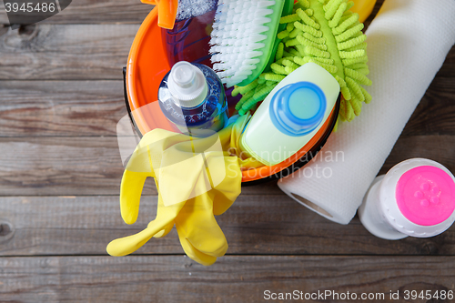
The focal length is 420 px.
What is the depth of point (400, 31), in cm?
52.8
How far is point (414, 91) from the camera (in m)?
0.537
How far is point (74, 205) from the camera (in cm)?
62.5
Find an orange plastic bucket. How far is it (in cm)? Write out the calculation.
Pixel: (147, 90)
Opposite edges: (127, 63), (304, 163)
Size in the image = sqrt((304 - 127)^2 + (163 - 63)^2) = 203 px
Real size: about 24.0 cm
Distance from the camera = focal length * real size / size in the image = 420 * 24.0 / 203 = 49.7 cm
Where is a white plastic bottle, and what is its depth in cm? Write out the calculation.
Pixel: (290, 115)
Opposite edges: (253, 156), (328, 73)
Size in the image = sqrt((328 - 253)^2 + (156 - 73)^2) = 112 px
Real size: about 10.6 cm
Distance from the camera = focal length * real size / size in the image = 420 * 10.6 / 112 = 39.8 cm
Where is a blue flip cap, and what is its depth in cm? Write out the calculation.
Pixel: (298, 108)
Opposite edges: (274, 124), (322, 91)
Size in the image = sqrt((322 - 274)^2 + (124 - 91)^2) = 58 px
Real size: about 5.2 cm
Distance from the camera = focal length * real size / size in the image = 420 * 5.2 / 58 = 37.7 cm
